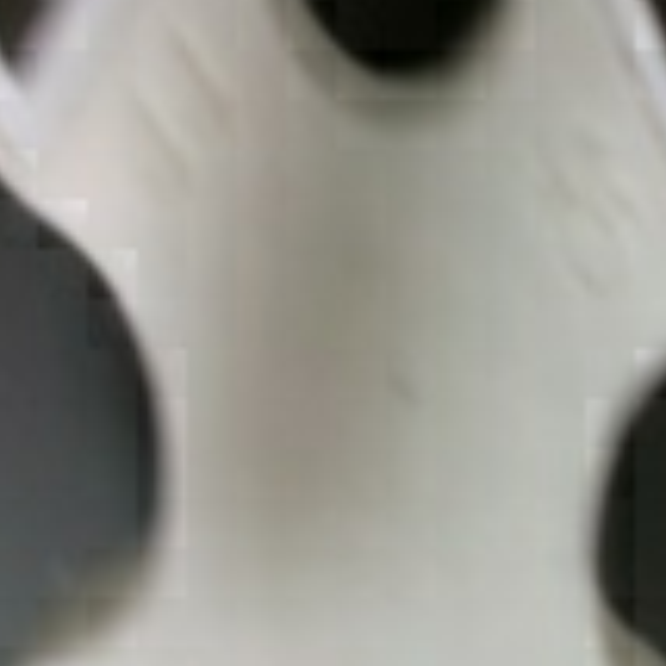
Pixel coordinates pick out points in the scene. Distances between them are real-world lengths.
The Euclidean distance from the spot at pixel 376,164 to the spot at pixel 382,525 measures 2.0 centimetres.
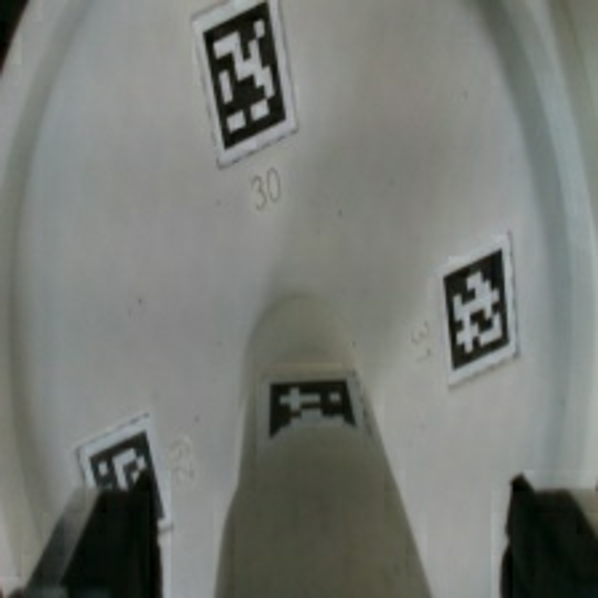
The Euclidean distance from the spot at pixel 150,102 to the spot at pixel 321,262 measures 6.0 centimetres.
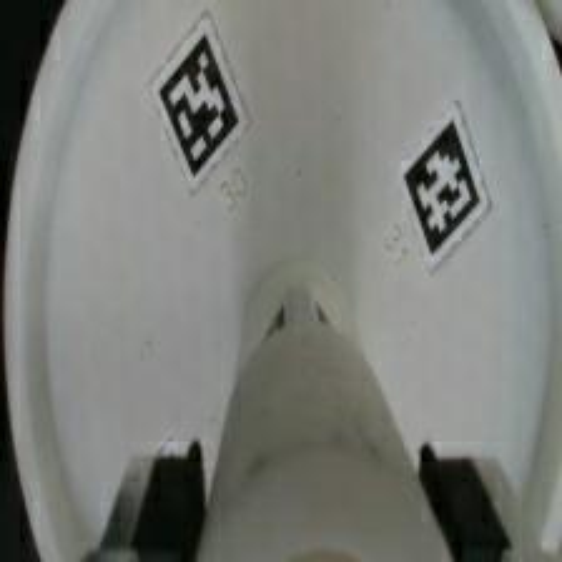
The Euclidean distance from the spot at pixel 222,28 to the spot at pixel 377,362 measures 8.8 centimetres.
